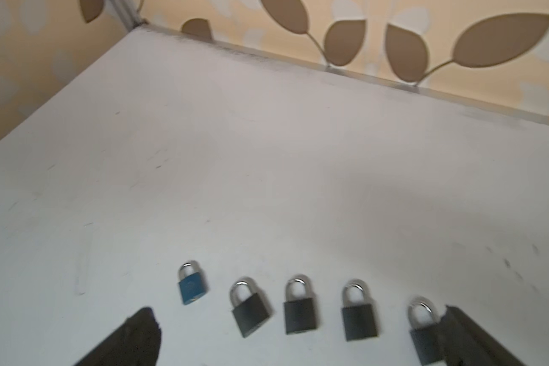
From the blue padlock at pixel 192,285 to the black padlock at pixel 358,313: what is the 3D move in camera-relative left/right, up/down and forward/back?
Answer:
right by 7.2 in; down by 0.5 in; back by 1.4 in
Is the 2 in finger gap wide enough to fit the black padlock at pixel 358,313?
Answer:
yes
